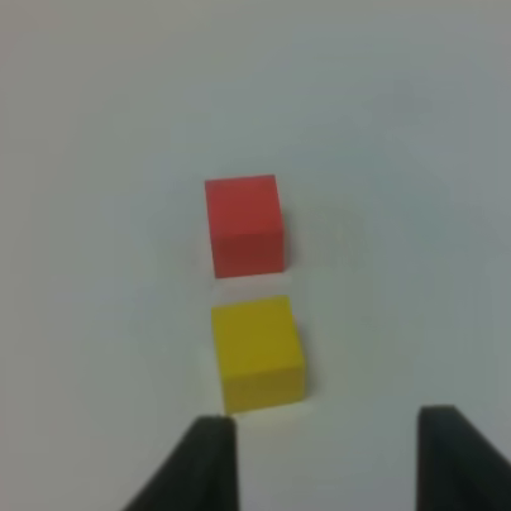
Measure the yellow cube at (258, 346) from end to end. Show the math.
Physical span ≈ 5.4 cm
Opposite edges: (251, 301), (269, 406)
Span in the image = √((269 - 251)² + (406 - 301)²) = 107 px
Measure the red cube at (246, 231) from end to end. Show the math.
Physical span ≈ 5.5 cm
Opposite edges: (241, 177), (251, 274)
Span in the image = √((251 - 241)² + (274 - 177)²) = 98 px
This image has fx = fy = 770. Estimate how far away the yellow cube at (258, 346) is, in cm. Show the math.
Distance from the camera = focal length · physical span / span in the image = 770 · 5.4 / 107 = 38.9 cm
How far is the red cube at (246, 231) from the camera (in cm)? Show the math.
Distance from the camera = focal length · physical span / span in the image = 770 · 5.5 / 98 = 43.2 cm
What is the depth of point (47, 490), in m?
0.36
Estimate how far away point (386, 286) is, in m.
0.45
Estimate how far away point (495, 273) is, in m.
0.46
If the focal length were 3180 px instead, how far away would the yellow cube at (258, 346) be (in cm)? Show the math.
Distance from the camera = focal length · physical span / span in the image = 3180 · 5.4 / 107 = 160.5 cm
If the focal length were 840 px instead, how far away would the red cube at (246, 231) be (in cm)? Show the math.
Distance from the camera = focal length · physical span / span in the image = 840 · 5.5 / 98 = 47.1 cm
